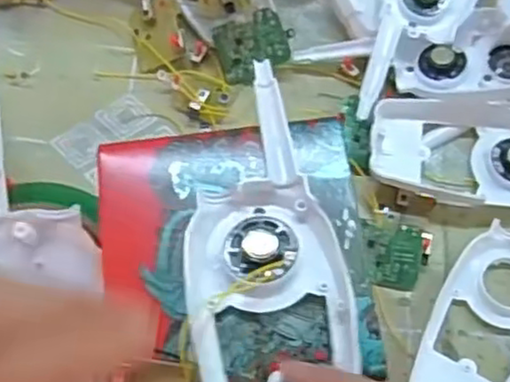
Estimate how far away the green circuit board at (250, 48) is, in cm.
40.8
